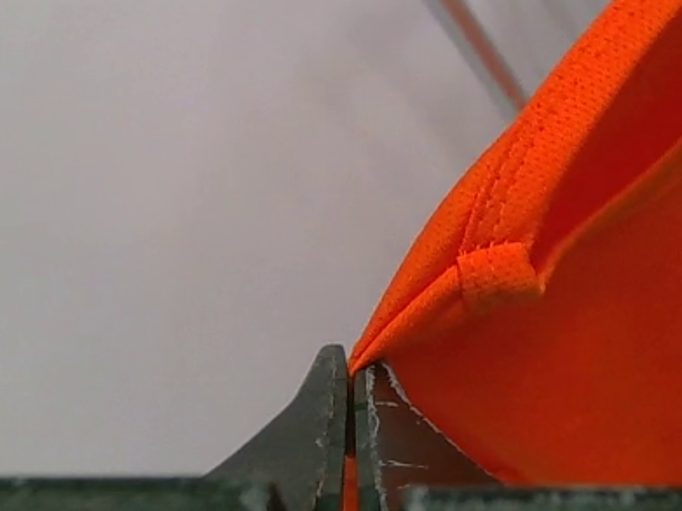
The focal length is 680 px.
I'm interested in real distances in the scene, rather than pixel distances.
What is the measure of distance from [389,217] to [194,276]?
7.62 inches

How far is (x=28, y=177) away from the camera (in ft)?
1.810

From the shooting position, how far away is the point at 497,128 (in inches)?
26.64

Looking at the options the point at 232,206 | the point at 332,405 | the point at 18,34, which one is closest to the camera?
the point at 332,405

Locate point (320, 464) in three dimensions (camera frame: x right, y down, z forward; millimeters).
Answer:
(-3, 26, 83)

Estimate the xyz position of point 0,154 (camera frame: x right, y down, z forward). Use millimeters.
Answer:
(-266, -79, 542)

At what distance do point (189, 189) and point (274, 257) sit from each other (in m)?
0.100

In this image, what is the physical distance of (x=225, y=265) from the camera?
0.623m

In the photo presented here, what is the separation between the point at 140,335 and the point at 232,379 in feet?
0.323

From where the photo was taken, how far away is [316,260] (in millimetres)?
651

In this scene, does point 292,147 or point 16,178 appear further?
point 292,147

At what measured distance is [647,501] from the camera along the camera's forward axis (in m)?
0.033

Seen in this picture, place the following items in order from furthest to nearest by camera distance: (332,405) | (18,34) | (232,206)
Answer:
1. (232,206)
2. (18,34)
3. (332,405)

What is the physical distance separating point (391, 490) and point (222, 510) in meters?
0.043

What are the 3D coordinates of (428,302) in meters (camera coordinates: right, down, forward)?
(0.016, 0.009, 0.125)

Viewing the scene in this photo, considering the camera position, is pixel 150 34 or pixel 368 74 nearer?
pixel 150 34

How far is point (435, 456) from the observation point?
3.36 inches

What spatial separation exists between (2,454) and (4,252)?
0.609ft

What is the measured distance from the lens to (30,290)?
57.3 cm

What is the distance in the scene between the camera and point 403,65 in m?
0.629

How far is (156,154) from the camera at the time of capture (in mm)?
578

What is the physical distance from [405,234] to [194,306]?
21.4 cm

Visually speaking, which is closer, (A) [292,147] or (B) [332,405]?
(B) [332,405]
